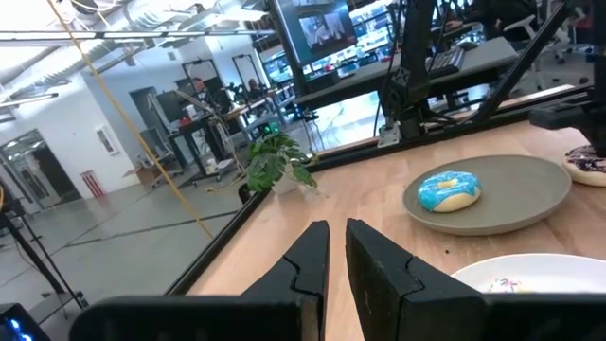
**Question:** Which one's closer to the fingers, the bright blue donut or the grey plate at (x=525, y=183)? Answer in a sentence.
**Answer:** Checking the bright blue donut against the grey plate, the one nearer my gripper is the bright blue donut.

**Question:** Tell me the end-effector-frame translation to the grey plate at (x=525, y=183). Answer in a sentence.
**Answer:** The fingertips will meet the grey plate at (x=525, y=183) after a gripper-frame move of 27.9 cm to the right, 9.3 cm down and 27.7 cm forward.

